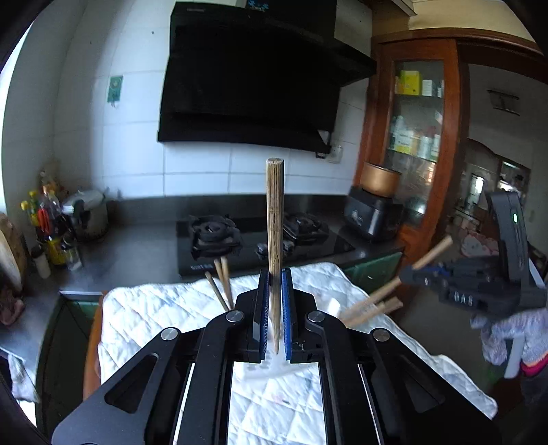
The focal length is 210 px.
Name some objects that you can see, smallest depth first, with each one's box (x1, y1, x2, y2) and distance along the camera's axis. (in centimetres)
black range hood: [158, 2, 376, 153]; 73.5 cm
black gas stove: [177, 213, 355, 276]; 77.5 cm
black kitchen appliance: [188, 215, 242, 259]; 78.8 cm
yellow box: [400, 70, 422, 96]; 87.2 cm
black kitchen appliance: [344, 187, 403, 241]; 95.4 cm
black kitchen appliance: [283, 213, 329, 241]; 95.5 cm
wooden glass cabinet: [362, 39, 461, 261]; 98.1 cm

